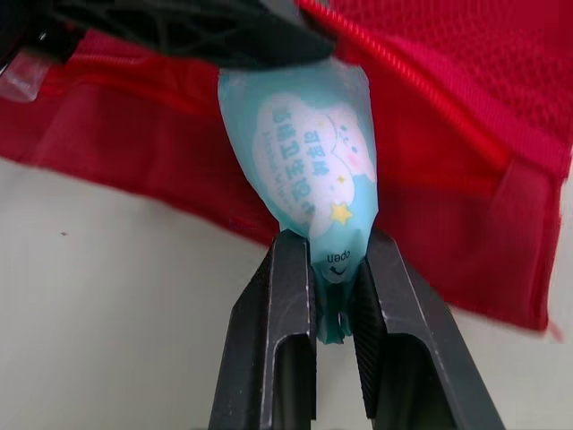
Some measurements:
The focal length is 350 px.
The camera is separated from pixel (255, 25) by 8.0 cm.
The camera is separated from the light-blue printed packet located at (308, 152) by 7.9 cm.
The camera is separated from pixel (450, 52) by 12.1 cm.
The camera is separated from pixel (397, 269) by 6.7 cm.
